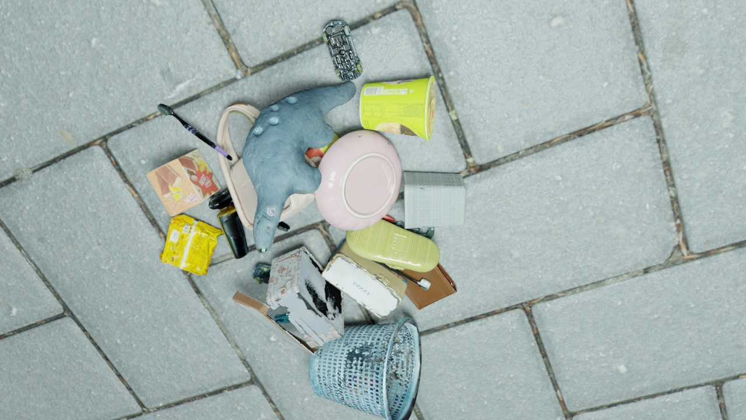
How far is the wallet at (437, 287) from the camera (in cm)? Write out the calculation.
Opposite edges: (405, 293), (448, 273)
Physical size ≈ 10.0 cm
Size in the image = √((448 - 405)² + (293 - 273)²) = 47 px
Focal length ≈ 530 px
Distance from the camera = focal length × physical size / size in the image = 530 × 10.0 / 47 = 112.8 cm
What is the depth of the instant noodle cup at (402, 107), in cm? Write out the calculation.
Opposite edges: (359, 107), (435, 107)
Physical size ≈ 13.3 cm
Size in the image = 435 - 359 = 76 px
Distance from the camera = focal length × physical size / size in the image = 530 × 13.3 / 76 = 92.8 cm
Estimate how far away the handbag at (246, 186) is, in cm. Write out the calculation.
Opposite edges: (224, 110), (291, 216)
Physical size ≈ 23.5 cm
Size in the image = √((291 - 224)² + (216 - 110)²) = 125 px
Distance from the camera = focal length × physical size / size in the image = 530 × 23.5 / 125 = 99.6 cm
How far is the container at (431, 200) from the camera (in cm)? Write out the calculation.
Opposite edges: (404, 199), (465, 199)
Physical size ≈ 11.7 cm
Size in the image = 465 - 404 = 61 px
Distance from the camera = focal length × physical size / size in the image = 530 × 11.7 / 61 = 101.7 cm
